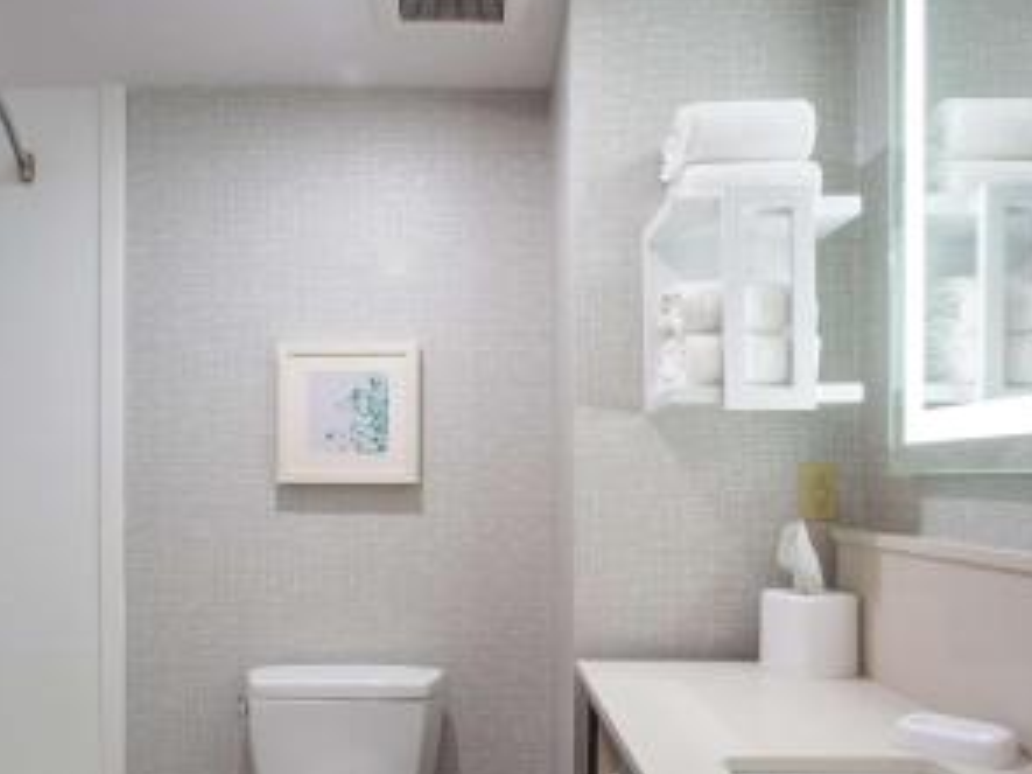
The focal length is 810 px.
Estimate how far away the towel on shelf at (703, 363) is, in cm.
139.9
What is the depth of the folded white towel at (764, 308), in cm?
136.2
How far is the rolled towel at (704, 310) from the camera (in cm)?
140.7
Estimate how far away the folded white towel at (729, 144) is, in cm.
136.7
